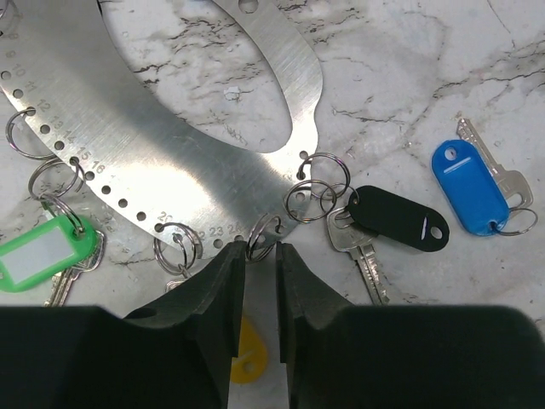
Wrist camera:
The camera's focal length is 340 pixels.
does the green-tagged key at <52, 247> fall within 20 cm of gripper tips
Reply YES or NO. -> YES
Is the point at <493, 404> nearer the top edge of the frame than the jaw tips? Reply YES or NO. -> NO
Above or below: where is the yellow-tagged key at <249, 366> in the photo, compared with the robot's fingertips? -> below
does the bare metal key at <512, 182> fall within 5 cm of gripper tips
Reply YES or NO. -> NO
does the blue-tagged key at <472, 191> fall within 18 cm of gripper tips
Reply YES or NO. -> YES
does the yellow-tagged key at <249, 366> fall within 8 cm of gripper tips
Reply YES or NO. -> YES
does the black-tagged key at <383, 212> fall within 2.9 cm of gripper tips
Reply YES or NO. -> NO
